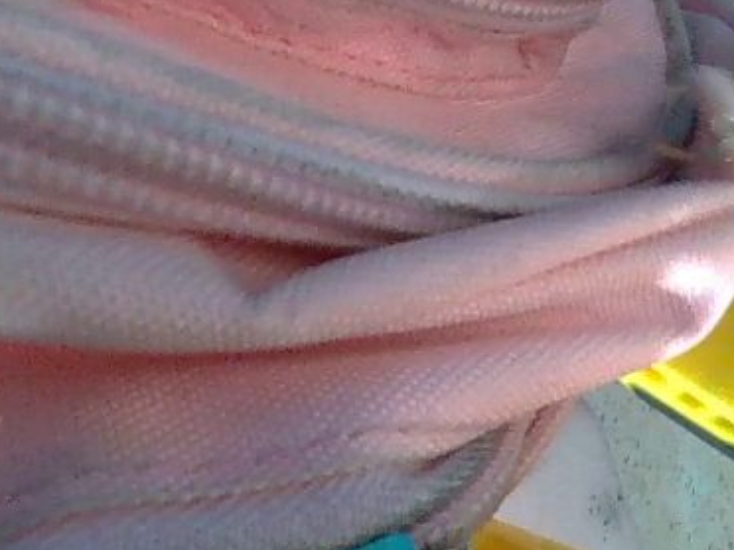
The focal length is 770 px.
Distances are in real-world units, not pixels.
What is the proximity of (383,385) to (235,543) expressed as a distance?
20 millimetres

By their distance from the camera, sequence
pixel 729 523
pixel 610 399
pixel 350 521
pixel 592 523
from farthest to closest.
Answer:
pixel 729 523, pixel 610 399, pixel 592 523, pixel 350 521

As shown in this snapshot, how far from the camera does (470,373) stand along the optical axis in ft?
0.259

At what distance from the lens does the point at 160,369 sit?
7.7 centimetres

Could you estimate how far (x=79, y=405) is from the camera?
7.6 centimetres

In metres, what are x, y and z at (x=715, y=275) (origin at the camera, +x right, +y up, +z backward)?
(0.042, 0.000, -0.090)

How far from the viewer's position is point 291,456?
0.244ft

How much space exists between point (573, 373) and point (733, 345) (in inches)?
3.69

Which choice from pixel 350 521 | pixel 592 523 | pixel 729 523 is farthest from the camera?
pixel 729 523

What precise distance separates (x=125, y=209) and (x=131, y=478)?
0.025 m

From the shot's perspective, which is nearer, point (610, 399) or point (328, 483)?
point (328, 483)

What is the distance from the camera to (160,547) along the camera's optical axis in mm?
70

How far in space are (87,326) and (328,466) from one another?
26mm

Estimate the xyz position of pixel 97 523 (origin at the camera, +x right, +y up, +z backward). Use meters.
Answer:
(-0.025, -0.023, -0.072)

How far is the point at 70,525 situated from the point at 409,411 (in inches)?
1.30

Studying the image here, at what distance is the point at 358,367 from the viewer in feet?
0.256

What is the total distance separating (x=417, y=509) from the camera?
0.075m

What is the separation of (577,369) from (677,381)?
86mm

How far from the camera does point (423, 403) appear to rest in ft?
0.251

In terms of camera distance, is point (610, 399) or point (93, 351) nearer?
point (93, 351)

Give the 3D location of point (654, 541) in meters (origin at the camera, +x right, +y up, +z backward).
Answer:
(0.126, -0.117, -0.328)

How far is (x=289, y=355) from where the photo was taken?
0.078 m
